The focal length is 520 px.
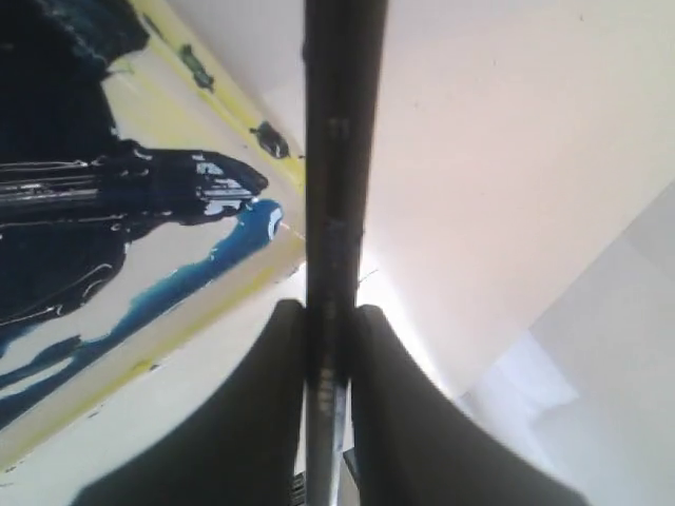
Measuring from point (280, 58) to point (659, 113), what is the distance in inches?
10.29

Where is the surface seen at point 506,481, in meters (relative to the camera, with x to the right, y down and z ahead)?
(0.020, 0.030, 0.062)

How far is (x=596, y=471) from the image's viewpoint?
1.843 feet

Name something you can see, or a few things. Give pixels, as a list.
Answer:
- brush (338,158)

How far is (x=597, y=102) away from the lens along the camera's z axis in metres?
0.261

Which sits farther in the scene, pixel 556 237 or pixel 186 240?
pixel 556 237

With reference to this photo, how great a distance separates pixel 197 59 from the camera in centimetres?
13.4

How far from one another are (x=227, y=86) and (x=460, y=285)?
0.239 metres

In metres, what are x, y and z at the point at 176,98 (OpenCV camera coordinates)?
(-0.042, -0.034, 0.138)

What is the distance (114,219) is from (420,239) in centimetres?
15.9

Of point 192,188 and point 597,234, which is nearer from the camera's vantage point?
point 192,188

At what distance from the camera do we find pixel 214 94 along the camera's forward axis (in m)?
0.143

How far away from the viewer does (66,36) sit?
0.113 m

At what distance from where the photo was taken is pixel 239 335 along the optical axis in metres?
0.246

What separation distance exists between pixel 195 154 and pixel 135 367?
10.8cm

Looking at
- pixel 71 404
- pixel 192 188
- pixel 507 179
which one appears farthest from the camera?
pixel 507 179

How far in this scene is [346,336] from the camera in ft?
0.364

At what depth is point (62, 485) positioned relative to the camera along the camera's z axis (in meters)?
0.256
